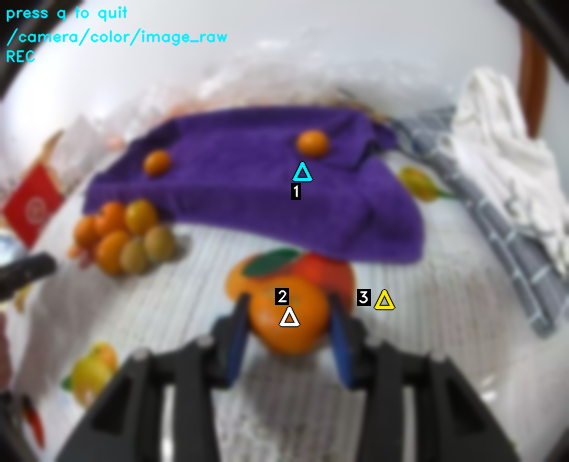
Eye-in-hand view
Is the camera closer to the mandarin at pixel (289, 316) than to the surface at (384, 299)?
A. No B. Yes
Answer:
B
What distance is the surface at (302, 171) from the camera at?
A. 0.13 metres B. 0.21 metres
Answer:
B
